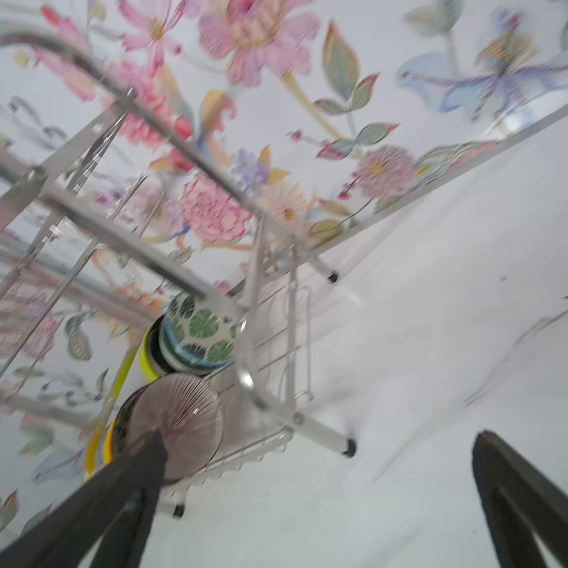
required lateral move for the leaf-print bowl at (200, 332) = left
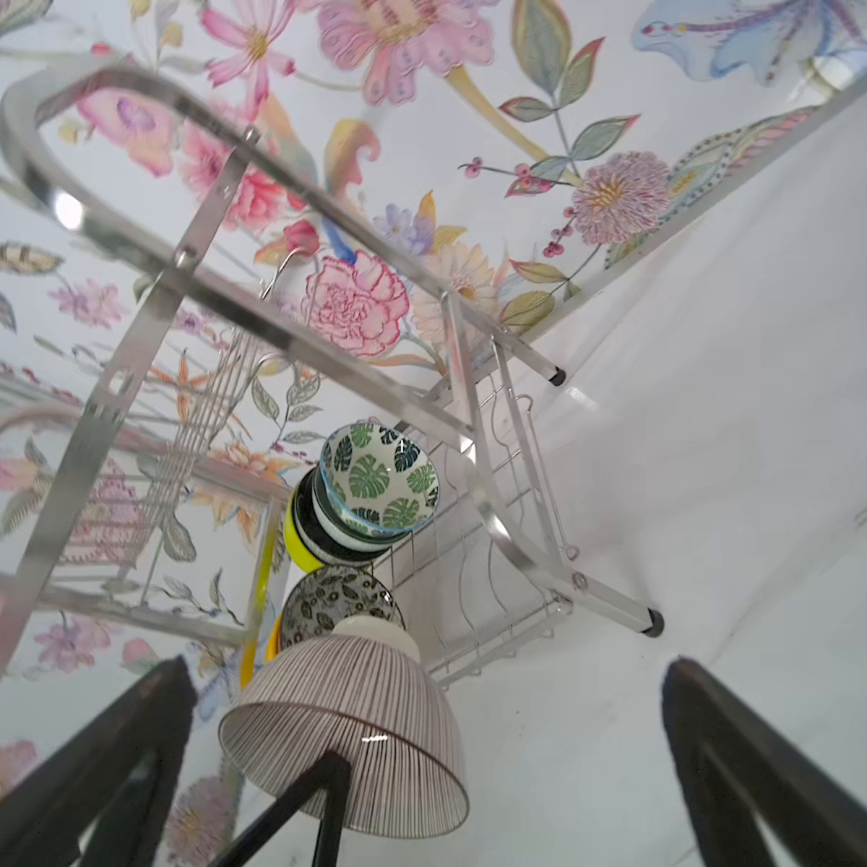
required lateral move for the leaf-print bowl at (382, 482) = left
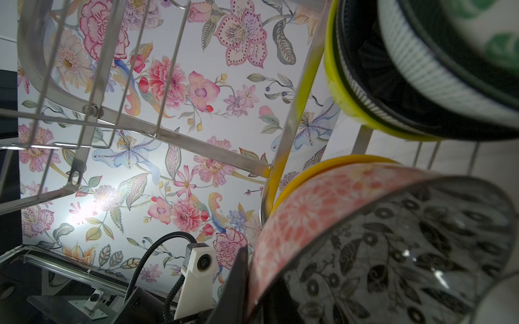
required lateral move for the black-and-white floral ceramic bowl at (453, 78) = right
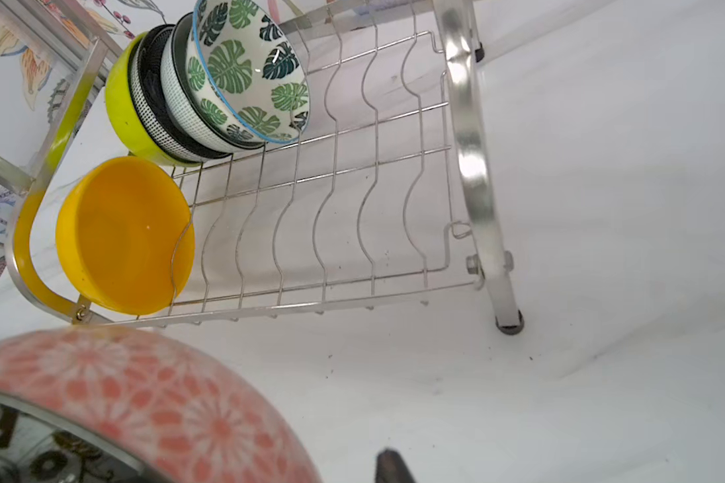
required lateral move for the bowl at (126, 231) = left
